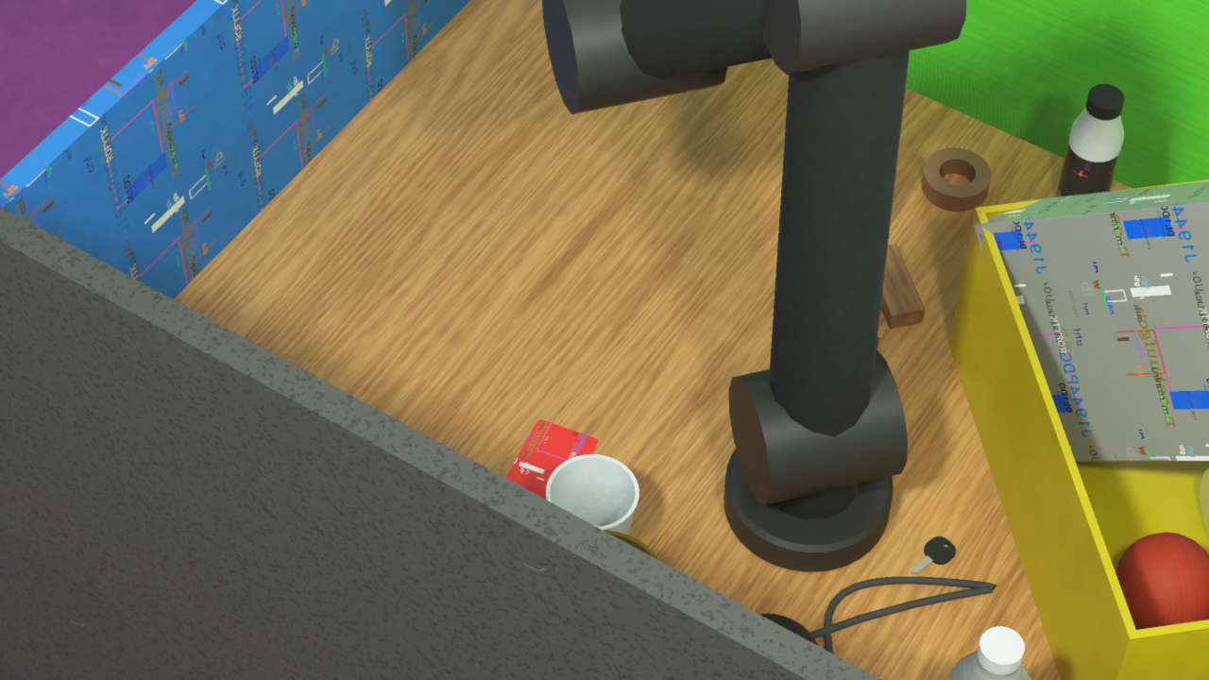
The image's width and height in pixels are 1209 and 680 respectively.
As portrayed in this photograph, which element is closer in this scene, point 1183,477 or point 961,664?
point 961,664

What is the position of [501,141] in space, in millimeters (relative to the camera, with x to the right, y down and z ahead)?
(-93, -178, 2165)

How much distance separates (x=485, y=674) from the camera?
1397 millimetres

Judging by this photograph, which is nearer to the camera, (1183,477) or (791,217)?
(791,217)

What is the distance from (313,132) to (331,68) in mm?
61

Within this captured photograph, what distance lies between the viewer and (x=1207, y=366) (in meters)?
1.777

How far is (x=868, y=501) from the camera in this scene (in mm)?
1878

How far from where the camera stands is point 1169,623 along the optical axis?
5.881ft

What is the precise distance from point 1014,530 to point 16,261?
33.73 inches

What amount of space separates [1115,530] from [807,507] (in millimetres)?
253

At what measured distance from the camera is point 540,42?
2245 millimetres

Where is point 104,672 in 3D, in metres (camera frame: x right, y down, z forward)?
(-0.362, 0.241, 1.751)

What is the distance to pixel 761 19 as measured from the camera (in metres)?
1.546

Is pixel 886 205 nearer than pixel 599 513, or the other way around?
pixel 886 205

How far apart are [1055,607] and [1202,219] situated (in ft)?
1.018

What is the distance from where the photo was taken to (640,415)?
1.973 m

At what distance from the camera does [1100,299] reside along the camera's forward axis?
5.984ft
